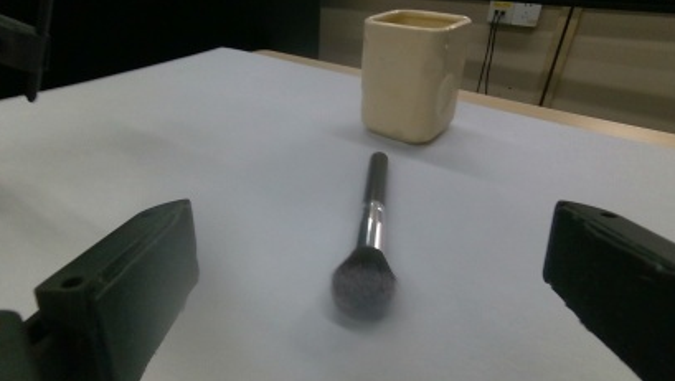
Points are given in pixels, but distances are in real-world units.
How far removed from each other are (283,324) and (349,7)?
167.5 centimetres

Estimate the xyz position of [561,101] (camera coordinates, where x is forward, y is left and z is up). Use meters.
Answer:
(1.345, -0.850, 0.337)

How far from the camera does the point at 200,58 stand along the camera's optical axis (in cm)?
62.4

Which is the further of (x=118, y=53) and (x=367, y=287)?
(x=118, y=53)

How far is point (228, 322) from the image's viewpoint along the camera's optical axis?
0.190 m

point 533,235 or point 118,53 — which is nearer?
point 533,235

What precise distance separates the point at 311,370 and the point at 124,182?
0.764 feet

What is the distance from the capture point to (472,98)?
1.712 ft

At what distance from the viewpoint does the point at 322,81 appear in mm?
517

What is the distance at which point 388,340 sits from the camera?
0.595 feet

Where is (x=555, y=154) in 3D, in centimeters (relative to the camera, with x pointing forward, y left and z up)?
(33.7, -20.6, 3.4)

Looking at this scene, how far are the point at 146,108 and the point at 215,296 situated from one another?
33.1cm

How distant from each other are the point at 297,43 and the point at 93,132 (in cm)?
113.8

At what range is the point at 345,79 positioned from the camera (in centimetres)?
52.1

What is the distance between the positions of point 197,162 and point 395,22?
0.239m

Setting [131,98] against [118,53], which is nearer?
[131,98]

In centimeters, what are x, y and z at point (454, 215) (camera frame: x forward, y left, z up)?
(26.3, -8.6, -1.8)

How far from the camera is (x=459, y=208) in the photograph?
0.883ft

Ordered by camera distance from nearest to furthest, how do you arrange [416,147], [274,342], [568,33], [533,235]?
[274,342] < [533,235] < [416,147] < [568,33]

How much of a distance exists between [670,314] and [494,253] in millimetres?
178

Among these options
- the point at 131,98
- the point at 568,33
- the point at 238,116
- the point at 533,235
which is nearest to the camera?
the point at 533,235

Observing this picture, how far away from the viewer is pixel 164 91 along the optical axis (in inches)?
19.20

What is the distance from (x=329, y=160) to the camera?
1.077 feet
